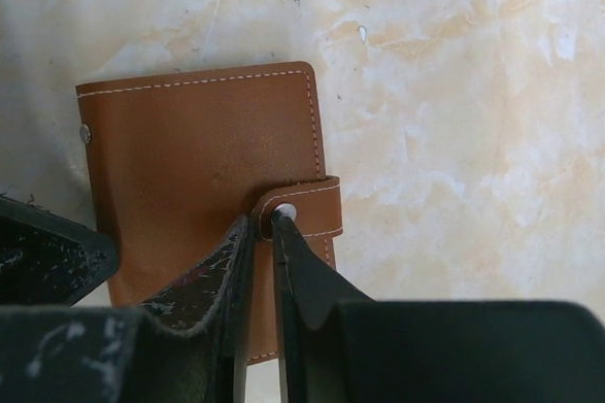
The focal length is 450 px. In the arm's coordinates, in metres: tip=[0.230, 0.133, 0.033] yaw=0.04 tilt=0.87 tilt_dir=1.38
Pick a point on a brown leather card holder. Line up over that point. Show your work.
Brown leather card holder: pixel (204, 152)
Spot straight below the gripper: (261, 222)
Gap right in the image ≈ -0.019 m
Gap up in the image ≈ 0.024 m
Image right, in the arm's axes = (cos(yaw), sin(yaw)) = (cos(0.04), sin(0.04)) = (0.999, 0.040)
Image up, in the arm's axes = (-sin(yaw), cos(yaw)) = (-0.040, 0.999)
Move = gap right * image right + gap up * image up = -0.019 * (0.999, 0.040) + 0.024 * (-0.040, 0.999) = (-0.020, 0.023) m
Goal = tip + move = (0.230, 0.133) + (-0.020, 0.023) = (0.210, 0.156) m
Length of the move = sqrt((-0.020)^2 + 0.023^2) = 0.030 m
Lined up to begin with (within 0.02 m)? 0.030 >= 0.02, so no
